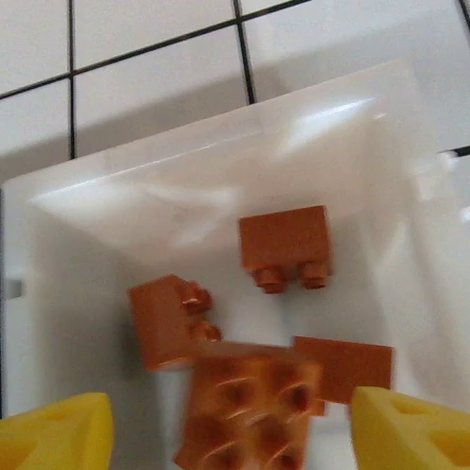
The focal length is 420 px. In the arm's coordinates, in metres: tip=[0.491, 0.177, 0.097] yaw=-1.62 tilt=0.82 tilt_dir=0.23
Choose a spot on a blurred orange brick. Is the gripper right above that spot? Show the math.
Blurred orange brick: pixel (249, 419)
Spot straight below the gripper: (258, 409)
Gap right in the image ≈ -0.003 m
Gap up in the image ≈ -0.003 m
Image right, in the arm's axes = (cos(yaw), sin(yaw)) = (cos(-1.62), sin(-1.62)) = (-0.049, -0.999)
Image up, in the arm's axes = (-sin(yaw), cos(yaw)) = (0.999, -0.049)
Move = gap right * image right + gap up * image up = -0.003 * (-0.049, -0.999) + (-0.003) * (0.999, -0.049) = (-0.003, 0.003) m
New position = tip + move = (0.491, 0.177) + (-0.003, 0.003) = (0.488, 0.180) m
Length of the move = sqrt((-0.003)^2 + 0.003^2) = 0.004 m
Lined up (within 0.02 m)? 0.004 < 0.02, so yes
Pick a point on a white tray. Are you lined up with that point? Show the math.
White tray: pixel (94, 223)
Spot straight below the gripper: (258, 409)
Gap right in the image ≈ -0.051 m
Gap up in the image ≈ 0.060 m
Image right, in the arm's axes = (cos(yaw), sin(yaw)) = (cos(-1.62), sin(-1.62)) = (-0.049, -0.999)
Image up, in the arm's axes = (-sin(yaw), cos(yaw)) = (0.999, -0.049)
Move = gap right * image right + gap up * image up = -0.051 * (-0.049, -0.999) + 0.060 * (0.999, -0.049) = (0.062, 0.048) m
New position = tip + move = (0.491, 0.177) + (0.062, 0.048) = (0.553, 0.225) m
Length of the move = sqrt(0.062^2 + 0.048^2) = 0.078 m
Lined up (within 0.02 m)? 0.078 >= 0.02, so no
